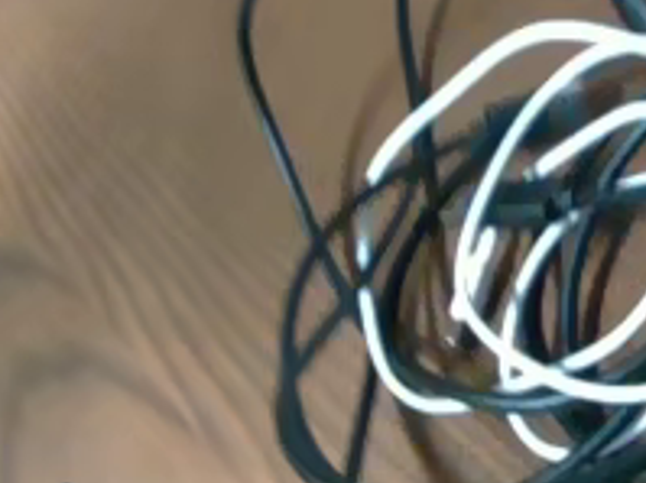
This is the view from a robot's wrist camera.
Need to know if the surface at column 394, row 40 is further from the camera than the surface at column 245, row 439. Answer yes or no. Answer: Yes
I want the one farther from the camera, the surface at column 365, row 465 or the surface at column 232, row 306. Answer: surface at column 232, row 306
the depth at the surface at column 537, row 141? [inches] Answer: 11.5
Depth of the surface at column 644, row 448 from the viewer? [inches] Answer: 8.4
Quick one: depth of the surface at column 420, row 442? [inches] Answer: 11.0
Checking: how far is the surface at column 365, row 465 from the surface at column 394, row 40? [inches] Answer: 6.2
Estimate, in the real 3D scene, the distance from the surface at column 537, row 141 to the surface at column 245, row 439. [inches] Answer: 4.8
